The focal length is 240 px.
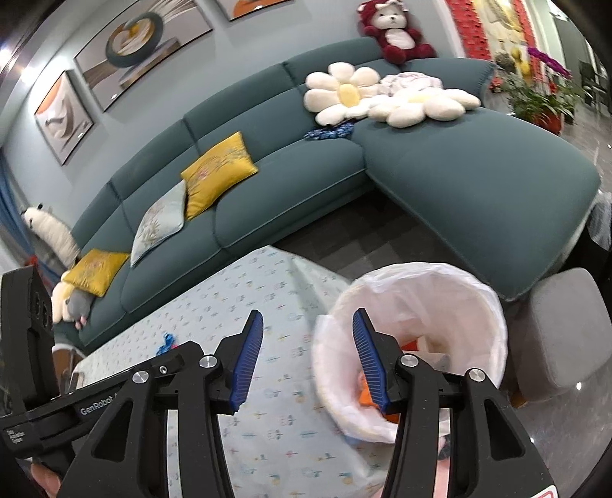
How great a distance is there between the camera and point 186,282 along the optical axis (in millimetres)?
980

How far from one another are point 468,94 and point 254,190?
101.1 centimetres

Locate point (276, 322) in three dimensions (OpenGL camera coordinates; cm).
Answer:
(-5.4, -11.3, -40.2)

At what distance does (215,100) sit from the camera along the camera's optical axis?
115.1 centimetres

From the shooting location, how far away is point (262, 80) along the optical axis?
3.761 feet

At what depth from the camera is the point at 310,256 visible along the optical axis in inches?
45.26

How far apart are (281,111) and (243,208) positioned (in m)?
0.724

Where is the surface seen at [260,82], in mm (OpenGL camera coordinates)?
(-291, 1081, -1150)

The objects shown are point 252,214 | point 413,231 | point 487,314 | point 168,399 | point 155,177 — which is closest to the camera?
point 168,399

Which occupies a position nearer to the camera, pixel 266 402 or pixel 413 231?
pixel 266 402

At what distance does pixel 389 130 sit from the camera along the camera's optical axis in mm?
809

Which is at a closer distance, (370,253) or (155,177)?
(370,253)

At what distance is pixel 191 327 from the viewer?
1.594 feet

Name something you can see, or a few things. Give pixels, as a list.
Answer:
- grey stool (566,330)

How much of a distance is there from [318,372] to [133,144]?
179.4 cm

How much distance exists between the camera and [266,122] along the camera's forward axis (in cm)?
121.0

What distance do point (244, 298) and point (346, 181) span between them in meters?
0.652

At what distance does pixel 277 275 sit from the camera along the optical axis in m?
0.484
